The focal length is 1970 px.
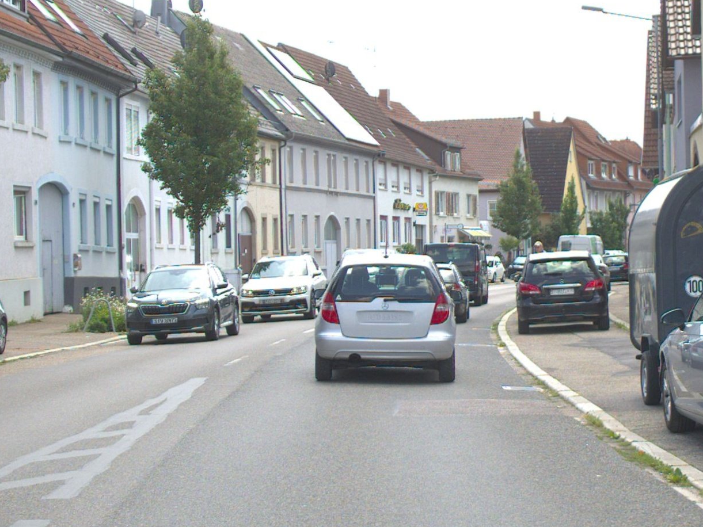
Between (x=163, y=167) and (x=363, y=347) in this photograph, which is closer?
(x=363, y=347)

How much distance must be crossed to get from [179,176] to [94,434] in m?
48.4

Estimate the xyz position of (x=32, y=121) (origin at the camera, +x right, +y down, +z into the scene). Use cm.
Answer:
(-762, -338, 4721)

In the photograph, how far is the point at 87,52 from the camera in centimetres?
5111

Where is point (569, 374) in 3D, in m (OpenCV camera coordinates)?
(2.64, 1.34, 23.97)

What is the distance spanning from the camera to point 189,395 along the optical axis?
69.7 ft

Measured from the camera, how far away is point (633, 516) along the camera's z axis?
11.3 m

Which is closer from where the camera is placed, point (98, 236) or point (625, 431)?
point (625, 431)

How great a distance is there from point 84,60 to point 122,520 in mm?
41828

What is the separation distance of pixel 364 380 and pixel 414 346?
0.80 metres

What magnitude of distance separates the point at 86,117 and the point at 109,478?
1578 inches

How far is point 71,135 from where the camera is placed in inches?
2004

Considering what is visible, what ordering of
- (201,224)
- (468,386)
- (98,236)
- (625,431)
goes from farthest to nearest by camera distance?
1. (201,224)
2. (98,236)
3. (468,386)
4. (625,431)

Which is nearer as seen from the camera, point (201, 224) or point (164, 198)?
point (164, 198)

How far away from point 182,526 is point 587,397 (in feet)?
33.9

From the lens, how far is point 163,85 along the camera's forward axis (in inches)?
2447

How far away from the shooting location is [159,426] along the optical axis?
1746 centimetres

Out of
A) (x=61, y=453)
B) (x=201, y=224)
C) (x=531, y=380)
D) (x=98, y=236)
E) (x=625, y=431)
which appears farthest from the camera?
(x=201, y=224)

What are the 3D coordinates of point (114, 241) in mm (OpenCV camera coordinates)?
(-6634, -614, 55274)

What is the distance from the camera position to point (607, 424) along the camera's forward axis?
17.5 m

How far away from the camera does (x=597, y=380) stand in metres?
22.8

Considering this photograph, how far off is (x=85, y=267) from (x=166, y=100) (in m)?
11.9

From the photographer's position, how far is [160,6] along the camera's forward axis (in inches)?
3063
